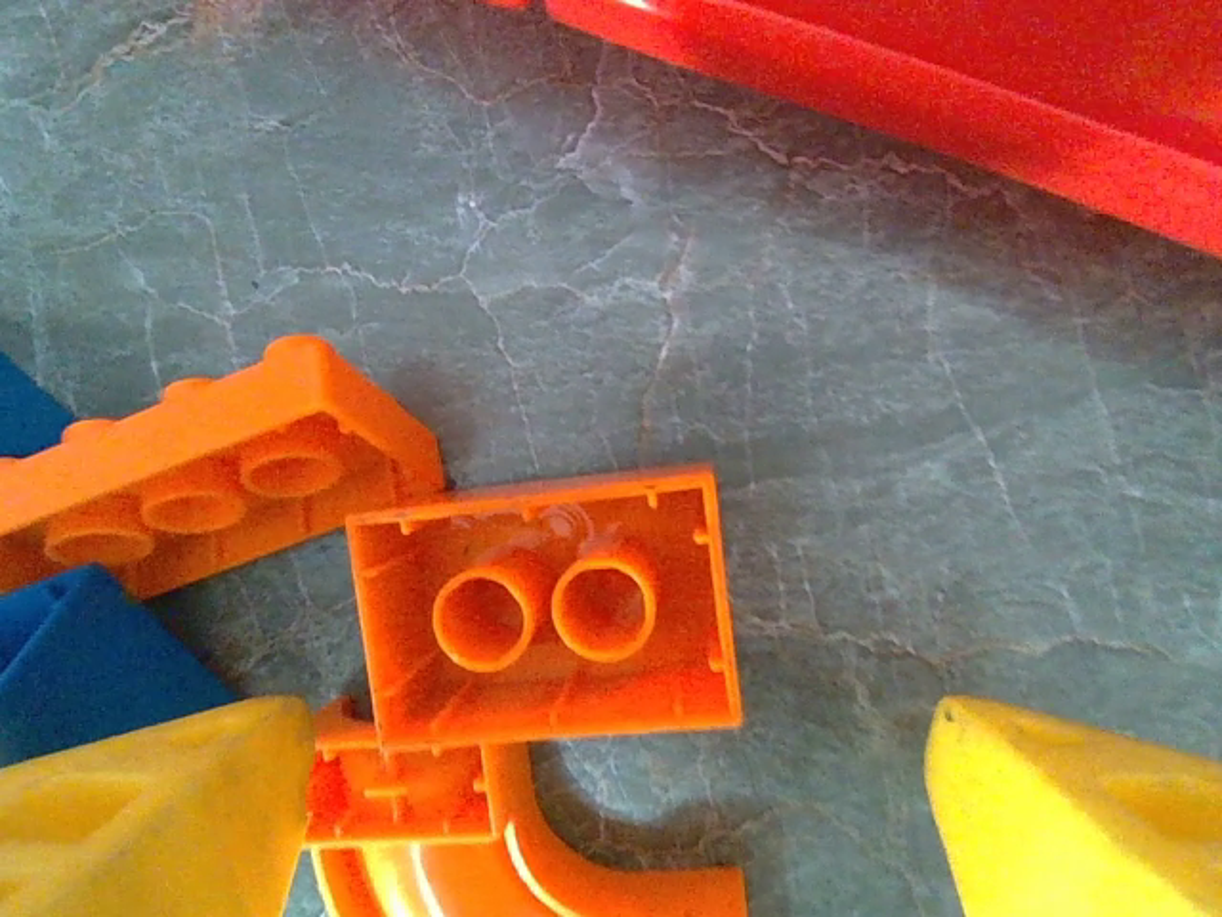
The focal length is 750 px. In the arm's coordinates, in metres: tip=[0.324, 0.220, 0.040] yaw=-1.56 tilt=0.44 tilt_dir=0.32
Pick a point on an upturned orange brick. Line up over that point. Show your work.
Upturned orange brick: at (545, 631)
Spot straight below the gripper: (621, 733)
Offset right in the picture ≈ -0.011 m
Offset up in the picture ≈ 0.010 m
Picture right, in the arm's axes = (cos(yaw), sin(yaw)) = (cos(-1.56), sin(-1.56)) = (0.011, -1.000)
Picture up, in the arm's axes = (-sin(yaw), cos(yaw)) = (1.000, 0.011)
Move = offset right * picture right + offset up * picture up = -0.011 * (0.011, -1.000) + 0.010 * (1.000, 0.011) = (0.010, 0.011) m
Goal = tip + move = (0.324, 0.220) + (0.010, 0.011) = (0.334, 0.231) m
Length of the move = sqrt(0.010^2 + 0.011^2) = 0.015 m
Lined up before the move (within 0.02 m)? 0.015 < 0.02, so yes
